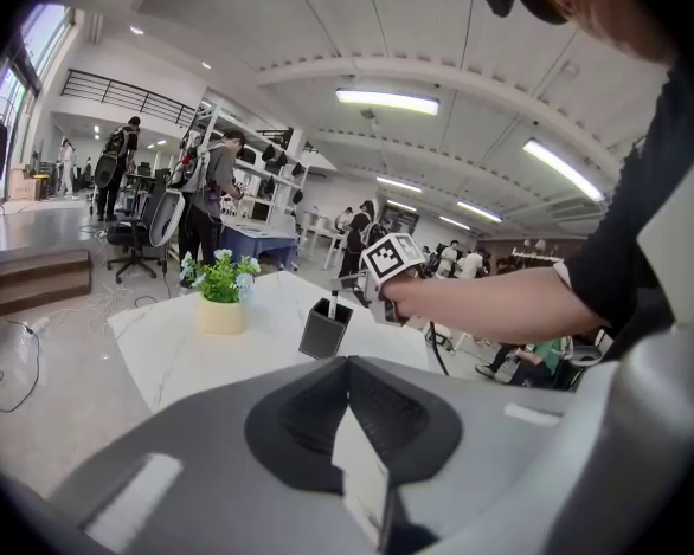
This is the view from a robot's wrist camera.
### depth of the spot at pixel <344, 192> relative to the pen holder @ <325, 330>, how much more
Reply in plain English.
The gap is 4.31 m.

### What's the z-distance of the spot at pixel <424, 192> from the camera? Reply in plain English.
About 4.37 m.

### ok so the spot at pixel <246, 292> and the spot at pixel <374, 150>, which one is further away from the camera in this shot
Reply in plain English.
That's the spot at pixel <374, 150>.

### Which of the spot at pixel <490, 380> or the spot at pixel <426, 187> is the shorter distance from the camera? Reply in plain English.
That's the spot at pixel <490, 380>.

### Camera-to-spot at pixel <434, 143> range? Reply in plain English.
2.47 m from the camera.

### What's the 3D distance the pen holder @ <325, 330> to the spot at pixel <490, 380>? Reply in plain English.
Just about 2.51 m.

